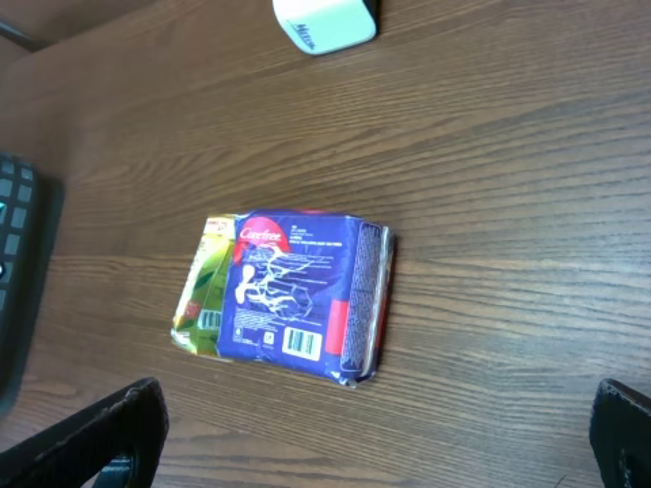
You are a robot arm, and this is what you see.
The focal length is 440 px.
**If a robot used the purple packet at pixel (312, 256)'s position as its estimate of where the pale green packet at pixel (197, 319) is, which way would that estimate be off in the image, right or left?**
right

**In the camera's view, which way, right or left, should the pale green packet at pixel (197, 319) be pushed to move it toward the gripper?**
right

